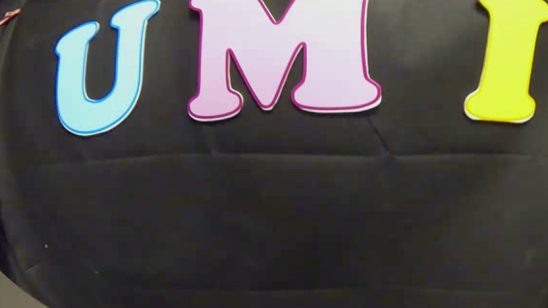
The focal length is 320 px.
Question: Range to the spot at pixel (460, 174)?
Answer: 49.3 cm

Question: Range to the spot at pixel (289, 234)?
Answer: 59.0 cm

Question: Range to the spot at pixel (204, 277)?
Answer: 66.2 cm

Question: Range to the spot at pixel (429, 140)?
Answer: 49.6 cm

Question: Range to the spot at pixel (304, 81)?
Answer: 52.6 cm

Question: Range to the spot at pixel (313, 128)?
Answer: 53.9 cm

